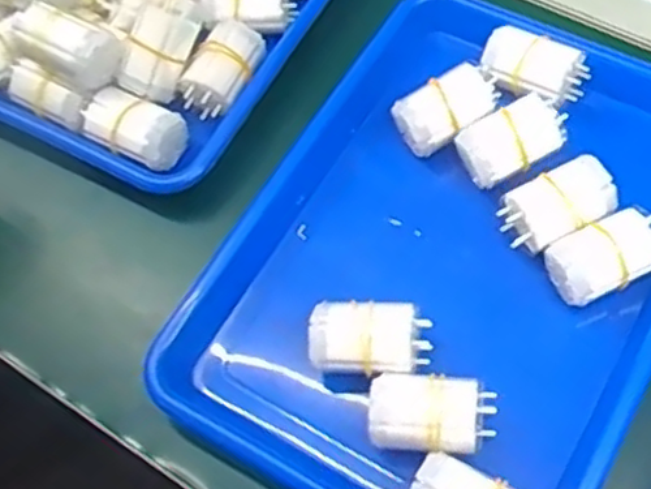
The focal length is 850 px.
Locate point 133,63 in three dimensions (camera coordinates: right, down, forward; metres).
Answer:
(-0.123, -0.117, 0.555)

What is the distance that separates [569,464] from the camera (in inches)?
17.23

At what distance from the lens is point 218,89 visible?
1.826 ft

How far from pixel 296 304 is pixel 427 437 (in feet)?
0.411

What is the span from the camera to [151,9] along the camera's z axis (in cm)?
55.3

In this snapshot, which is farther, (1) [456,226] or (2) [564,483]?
(1) [456,226]

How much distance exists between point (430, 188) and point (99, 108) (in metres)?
0.217

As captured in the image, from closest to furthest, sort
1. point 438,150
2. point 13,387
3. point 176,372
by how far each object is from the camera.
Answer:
point 176,372, point 438,150, point 13,387

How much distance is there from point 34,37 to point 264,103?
0.146 metres

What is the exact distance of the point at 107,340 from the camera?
1.794 feet

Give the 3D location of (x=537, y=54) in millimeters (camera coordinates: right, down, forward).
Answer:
(133, -120, 524)

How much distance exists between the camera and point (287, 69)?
571 mm

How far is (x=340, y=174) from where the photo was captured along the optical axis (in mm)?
548

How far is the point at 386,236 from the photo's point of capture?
0.523 meters

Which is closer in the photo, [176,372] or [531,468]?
[531,468]

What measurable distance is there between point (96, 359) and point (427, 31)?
0.305 m

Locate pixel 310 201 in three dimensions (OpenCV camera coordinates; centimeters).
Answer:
(-0.9, -2.7, 53.8)

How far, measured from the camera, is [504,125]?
50.8cm

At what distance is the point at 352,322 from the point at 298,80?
7.36 inches

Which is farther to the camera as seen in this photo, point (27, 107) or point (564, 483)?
point (27, 107)

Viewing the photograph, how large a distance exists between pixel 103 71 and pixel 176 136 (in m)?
0.062

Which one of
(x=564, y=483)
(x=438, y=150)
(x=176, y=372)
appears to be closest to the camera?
(x=564, y=483)

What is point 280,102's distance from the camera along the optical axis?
0.561 m
